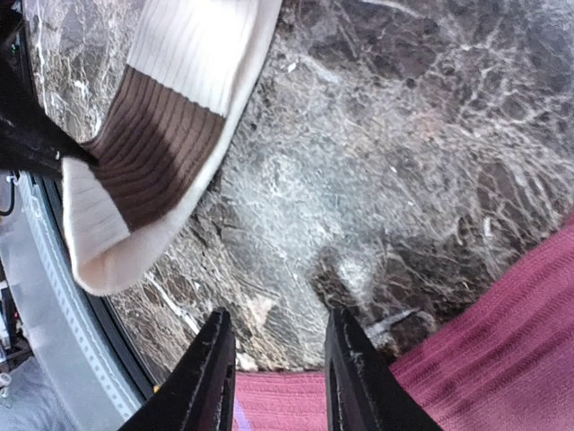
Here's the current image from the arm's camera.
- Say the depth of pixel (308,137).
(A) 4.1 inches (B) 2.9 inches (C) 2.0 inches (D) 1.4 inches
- A
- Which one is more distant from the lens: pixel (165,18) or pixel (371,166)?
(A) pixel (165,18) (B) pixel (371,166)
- A
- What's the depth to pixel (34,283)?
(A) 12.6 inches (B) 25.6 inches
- A
